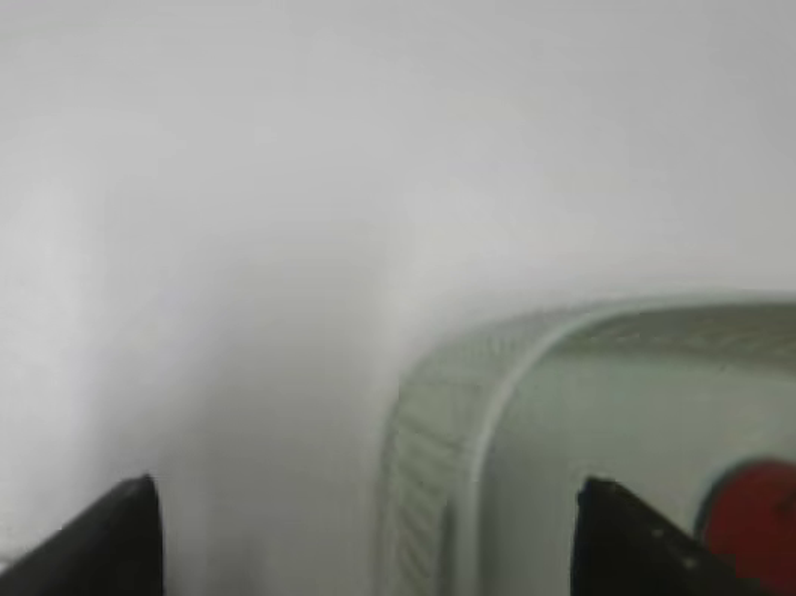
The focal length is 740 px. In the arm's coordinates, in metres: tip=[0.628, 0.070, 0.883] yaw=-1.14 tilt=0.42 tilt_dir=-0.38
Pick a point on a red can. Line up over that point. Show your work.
Red can: pixel (772, 519)
Going straight down, the gripper lands at: (254, 423)
Error right in the image ≈ 0.154 m
Error up in the image ≈ -0.030 m
Image right, in the arm's axes = (cos(yaw), sin(yaw)) = (cos(-1.14), sin(-1.14)) = (0.418, -0.909)
Image up, in the arm's axes = (-sin(yaw), cos(yaw)) = (0.909, 0.418)
Move = error right * image right + error up * image up = 0.154 * (0.418, -0.909) + (-0.030) * (0.909, 0.418) = (0.037, -0.153) m
Goal = tip + move = (0.628, 0.070) + (0.037, -0.153) = (0.665, -0.083) m
Length of the move = sqrt(0.037^2 + (-0.153)^2) = 0.157 m
Lined up to begin with (within 0.02 m)? 0.157 >= 0.02, so no
